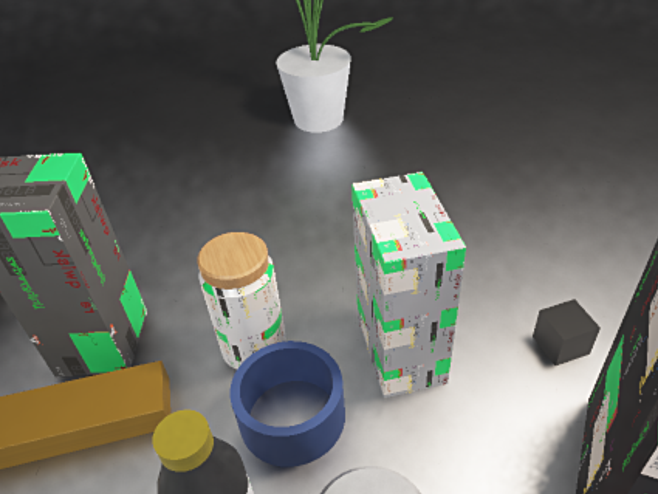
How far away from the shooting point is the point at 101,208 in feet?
1.675

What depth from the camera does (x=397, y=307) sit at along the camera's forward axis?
1.421 ft

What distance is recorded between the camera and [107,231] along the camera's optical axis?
0.520 meters

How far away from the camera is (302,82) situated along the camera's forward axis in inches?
31.09

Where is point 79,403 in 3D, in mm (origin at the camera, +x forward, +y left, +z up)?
(494, 210, -132)

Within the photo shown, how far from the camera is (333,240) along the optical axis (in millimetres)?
673

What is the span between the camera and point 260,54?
106.4 cm

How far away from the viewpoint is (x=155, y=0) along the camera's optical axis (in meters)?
1.305

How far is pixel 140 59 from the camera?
1.078m

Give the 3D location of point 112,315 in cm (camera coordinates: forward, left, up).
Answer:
(51.9, 19.2, -6.0)

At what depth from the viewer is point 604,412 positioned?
1.316 ft

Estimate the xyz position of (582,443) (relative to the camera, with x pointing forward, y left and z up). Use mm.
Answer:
(462, -207, -160)
